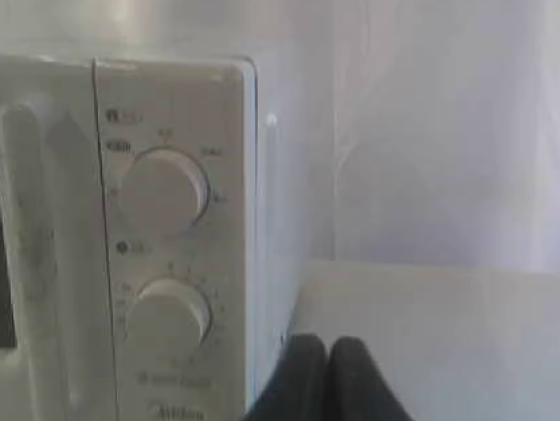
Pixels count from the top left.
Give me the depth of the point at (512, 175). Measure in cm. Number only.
68.6
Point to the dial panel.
(165, 253)
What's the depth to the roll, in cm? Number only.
Not in this picture
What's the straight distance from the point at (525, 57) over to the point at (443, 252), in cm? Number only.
22.3
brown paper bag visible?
No
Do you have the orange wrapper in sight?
No
